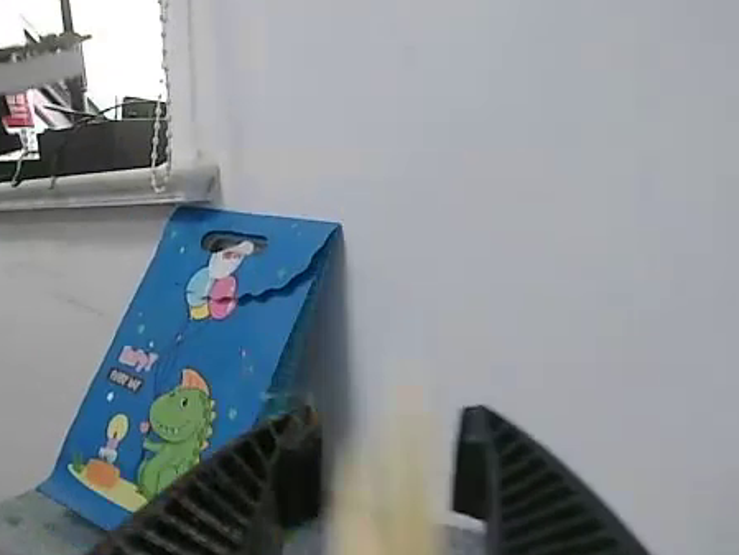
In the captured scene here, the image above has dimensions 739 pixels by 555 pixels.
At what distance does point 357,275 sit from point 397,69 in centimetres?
15.3

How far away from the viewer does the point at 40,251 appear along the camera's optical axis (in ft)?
2.662

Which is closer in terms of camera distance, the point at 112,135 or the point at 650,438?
the point at 650,438

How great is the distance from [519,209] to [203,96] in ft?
1.024

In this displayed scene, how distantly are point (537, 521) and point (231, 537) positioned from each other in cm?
3.9

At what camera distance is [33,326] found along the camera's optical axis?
2.742ft

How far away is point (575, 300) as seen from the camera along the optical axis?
0.460m

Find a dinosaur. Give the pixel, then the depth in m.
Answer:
(195, 381), 0.566 m

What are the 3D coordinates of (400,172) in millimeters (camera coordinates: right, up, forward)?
(22, 75, 528)

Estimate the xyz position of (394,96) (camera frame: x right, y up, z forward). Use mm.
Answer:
(18, 128, 525)

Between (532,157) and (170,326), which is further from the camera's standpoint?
(170,326)

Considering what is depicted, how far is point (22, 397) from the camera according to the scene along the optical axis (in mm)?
867

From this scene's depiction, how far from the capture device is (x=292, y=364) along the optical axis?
0.536m

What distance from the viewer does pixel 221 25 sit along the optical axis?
0.620 metres

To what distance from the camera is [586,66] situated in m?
0.440

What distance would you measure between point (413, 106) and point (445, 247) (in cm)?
10.1

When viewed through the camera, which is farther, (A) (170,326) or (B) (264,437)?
(A) (170,326)

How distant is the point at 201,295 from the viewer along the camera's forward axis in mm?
598
